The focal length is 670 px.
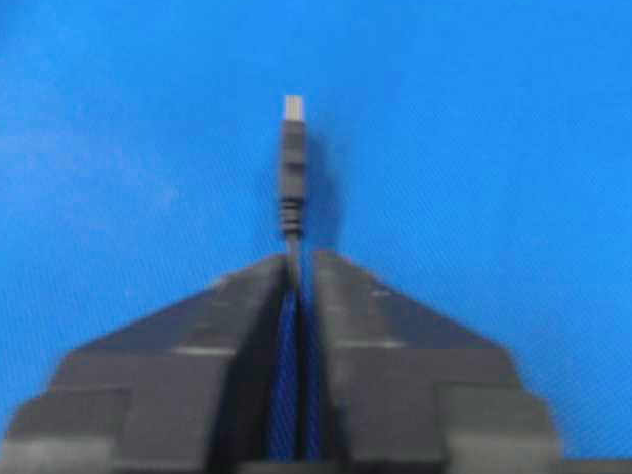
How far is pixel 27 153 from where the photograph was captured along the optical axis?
0.19m

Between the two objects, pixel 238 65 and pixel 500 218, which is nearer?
pixel 500 218

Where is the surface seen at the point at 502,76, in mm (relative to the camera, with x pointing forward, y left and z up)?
(208, -58, 50)

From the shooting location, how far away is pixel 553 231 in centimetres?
17.6

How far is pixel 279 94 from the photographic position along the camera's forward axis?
20.4cm

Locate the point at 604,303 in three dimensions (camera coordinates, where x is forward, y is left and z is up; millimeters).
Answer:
(164, -71, -16)

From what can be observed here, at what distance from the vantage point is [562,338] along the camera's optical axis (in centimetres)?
15.9

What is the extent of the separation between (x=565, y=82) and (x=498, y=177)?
0.04m

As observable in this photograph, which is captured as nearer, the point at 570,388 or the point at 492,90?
the point at 570,388

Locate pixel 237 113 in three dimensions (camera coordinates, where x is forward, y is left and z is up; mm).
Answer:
(200, 24, 37)

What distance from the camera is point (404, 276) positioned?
177mm

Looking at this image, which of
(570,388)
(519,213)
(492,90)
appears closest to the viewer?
(570,388)

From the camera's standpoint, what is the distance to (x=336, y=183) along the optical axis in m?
0.19

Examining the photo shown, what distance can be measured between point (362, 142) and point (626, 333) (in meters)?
0.09

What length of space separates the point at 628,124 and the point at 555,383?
0.08 meters

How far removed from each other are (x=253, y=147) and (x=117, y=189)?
0.04m

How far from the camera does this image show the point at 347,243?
183mm

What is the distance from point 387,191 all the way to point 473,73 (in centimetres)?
5.2

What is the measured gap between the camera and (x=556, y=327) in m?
0.16

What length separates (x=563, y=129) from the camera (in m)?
0.20

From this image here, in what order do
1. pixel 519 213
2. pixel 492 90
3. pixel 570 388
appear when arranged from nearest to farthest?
pixel 570 388 → pixel 519 213 → pixel 492 90

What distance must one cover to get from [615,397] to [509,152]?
76mm
